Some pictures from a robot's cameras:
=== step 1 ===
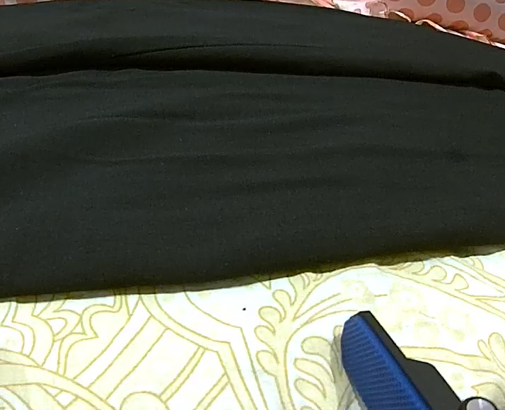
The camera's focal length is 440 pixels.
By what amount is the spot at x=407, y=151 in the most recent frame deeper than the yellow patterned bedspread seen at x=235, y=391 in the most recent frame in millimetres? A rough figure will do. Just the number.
105
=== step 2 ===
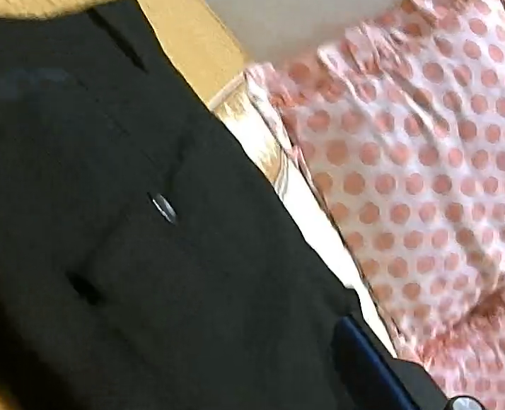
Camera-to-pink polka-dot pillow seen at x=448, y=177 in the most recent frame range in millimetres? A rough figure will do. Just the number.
543
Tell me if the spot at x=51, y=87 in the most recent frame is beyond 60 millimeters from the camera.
Yes
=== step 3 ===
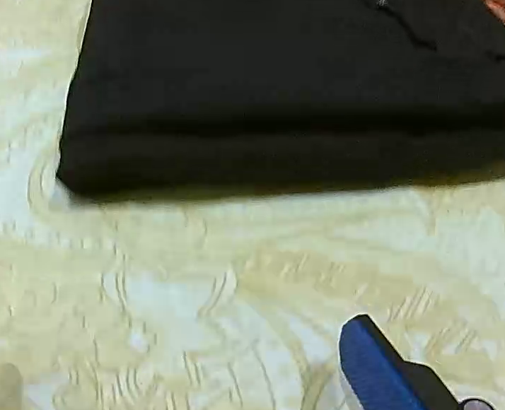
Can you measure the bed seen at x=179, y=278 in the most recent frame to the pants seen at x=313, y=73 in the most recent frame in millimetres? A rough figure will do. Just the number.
110
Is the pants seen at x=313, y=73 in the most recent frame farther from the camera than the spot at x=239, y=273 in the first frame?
Yes
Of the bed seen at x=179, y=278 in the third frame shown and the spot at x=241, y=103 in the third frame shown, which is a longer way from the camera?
spot at x=241, y=103 in the third frame shown
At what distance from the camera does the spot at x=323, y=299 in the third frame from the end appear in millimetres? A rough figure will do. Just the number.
135
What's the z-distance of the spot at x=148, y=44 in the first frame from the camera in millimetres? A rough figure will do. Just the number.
266
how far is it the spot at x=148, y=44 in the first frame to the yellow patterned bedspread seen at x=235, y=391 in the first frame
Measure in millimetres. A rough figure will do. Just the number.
231
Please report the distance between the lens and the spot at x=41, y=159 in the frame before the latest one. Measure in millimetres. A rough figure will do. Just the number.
120
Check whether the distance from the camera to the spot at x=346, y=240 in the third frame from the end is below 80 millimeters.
No
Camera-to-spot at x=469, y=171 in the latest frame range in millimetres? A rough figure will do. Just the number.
210
